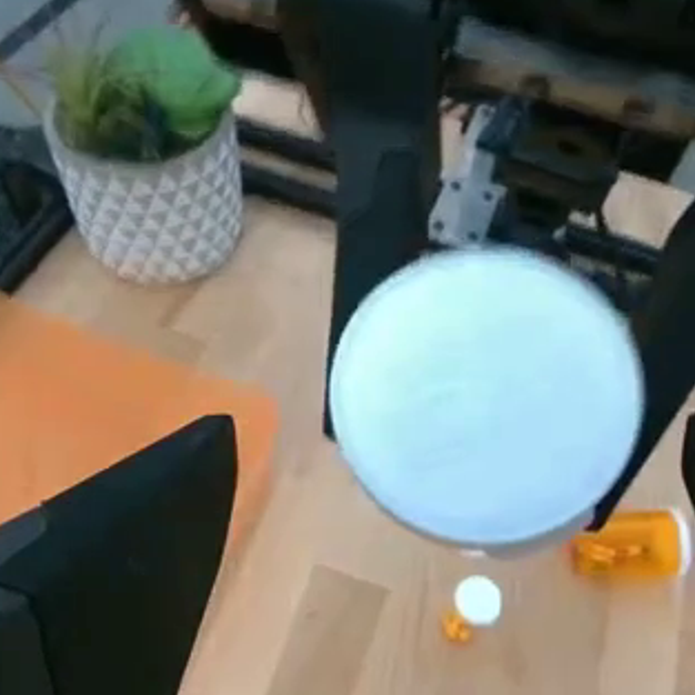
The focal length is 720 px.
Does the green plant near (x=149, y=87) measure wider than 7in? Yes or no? no
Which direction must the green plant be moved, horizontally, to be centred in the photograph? right
